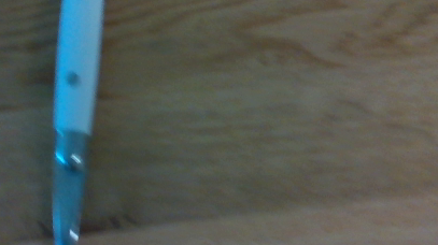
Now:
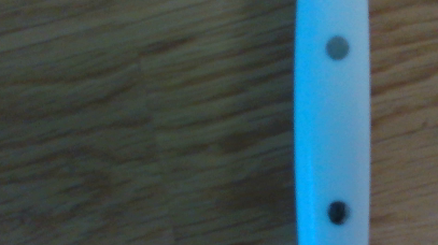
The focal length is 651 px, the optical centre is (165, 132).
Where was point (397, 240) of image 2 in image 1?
[121, 108]
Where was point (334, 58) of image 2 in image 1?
out of view
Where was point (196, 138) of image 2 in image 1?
[13, 42]
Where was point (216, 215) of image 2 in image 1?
[20, 87]
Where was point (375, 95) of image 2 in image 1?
[115, 25]
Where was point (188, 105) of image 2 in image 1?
[10, 23]
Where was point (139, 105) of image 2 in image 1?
out of view
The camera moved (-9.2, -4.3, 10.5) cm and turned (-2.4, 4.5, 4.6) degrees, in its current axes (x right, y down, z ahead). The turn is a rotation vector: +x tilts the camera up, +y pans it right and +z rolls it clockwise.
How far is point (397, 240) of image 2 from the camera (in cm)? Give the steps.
Match in image 1: (121, 108)
Lens distortion: small
With the camera's turn undone = (121, 108) rotated by (2.4, -4.5, -4.6) degrees = (66, 86)
Disparity in x = 66 - 397 = -331 px
Pixels from centre = 66 - 165 = -99 px
Depth = (focal length · move right - pixels from centre · move ahead) / disparity = (651 · (-9.2) - (-99) · 10.5) / (-331) = (-5989.2 - (-1039.5)) / (-331) = -4949.7 / (-331) = 15.0 cm
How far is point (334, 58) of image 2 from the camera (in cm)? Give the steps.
Match in image 1: out of view, so can't triangulate
Depth ≈ 13.4 cm
